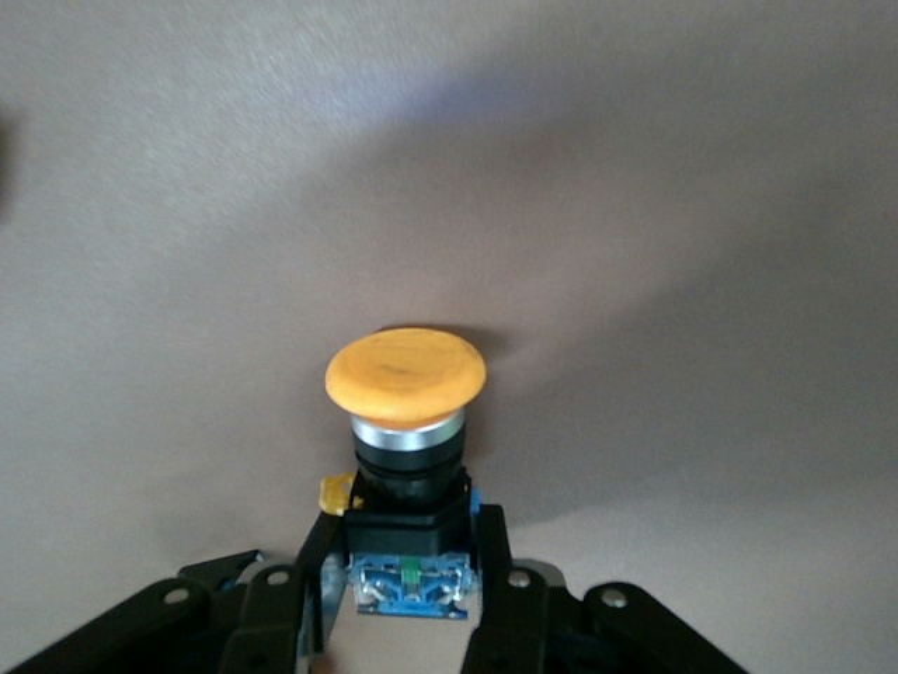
Query: Is the yellow mushroom-cap button's width bigger than 48 mm?
Result: No
